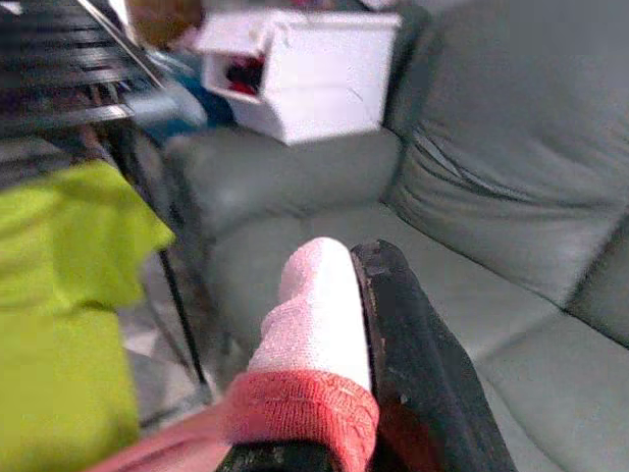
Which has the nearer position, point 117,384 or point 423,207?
point 117,384

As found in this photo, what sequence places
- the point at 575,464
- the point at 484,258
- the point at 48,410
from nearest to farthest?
the point at 48,410 → the point at 575,464 → the point at 484,258

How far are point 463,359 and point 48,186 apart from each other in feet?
1.483

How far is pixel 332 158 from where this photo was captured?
0.997 metres

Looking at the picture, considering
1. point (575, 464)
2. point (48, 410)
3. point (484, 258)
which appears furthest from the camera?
point (484, 258)

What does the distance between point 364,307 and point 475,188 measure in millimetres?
871

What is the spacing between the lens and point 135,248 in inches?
21.16

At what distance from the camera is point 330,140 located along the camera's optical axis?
1036 mm

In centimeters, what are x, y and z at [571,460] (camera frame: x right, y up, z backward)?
(32.3, -28.2, -51.7)

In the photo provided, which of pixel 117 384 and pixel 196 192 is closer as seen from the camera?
pixel 117 384

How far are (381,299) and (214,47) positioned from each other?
101.8cm

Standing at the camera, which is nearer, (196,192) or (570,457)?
(570,457)

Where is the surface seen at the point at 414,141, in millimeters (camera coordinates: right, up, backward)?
(244, 232, -997)

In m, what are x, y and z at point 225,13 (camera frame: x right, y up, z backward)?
(-0.207, 0.518, -0.940)

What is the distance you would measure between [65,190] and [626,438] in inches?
29.42

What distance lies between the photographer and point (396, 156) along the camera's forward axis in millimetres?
1072

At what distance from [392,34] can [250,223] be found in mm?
597

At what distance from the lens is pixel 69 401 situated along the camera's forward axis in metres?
0.435

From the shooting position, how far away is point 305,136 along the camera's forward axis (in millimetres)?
1002

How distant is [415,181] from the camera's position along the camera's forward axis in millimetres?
967

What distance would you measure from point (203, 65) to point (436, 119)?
643 mm

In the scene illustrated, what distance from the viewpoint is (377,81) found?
41.71 inches

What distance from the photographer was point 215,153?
96.2 centimetres
